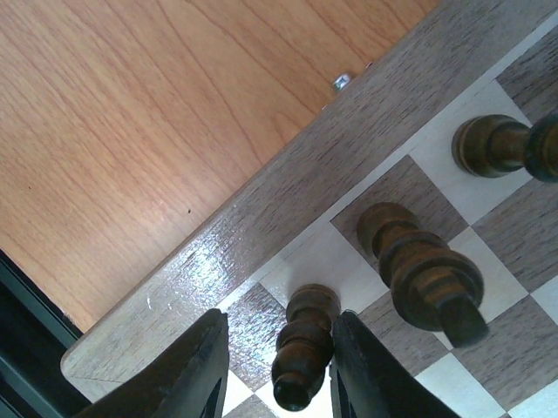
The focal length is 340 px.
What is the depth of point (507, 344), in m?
0.109
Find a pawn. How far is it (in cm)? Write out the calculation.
Position in the image: (493, 145)
Edge pixels: (505, 116), (505, 174)
Apparent size = 174 - 116 = 58 px
True size ≈ 1.5 cm
Distance = focal length × true size / apparent size = 340 × 1.5 / 58 = 8.8 cm
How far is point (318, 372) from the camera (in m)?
0.079
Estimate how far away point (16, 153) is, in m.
0.135
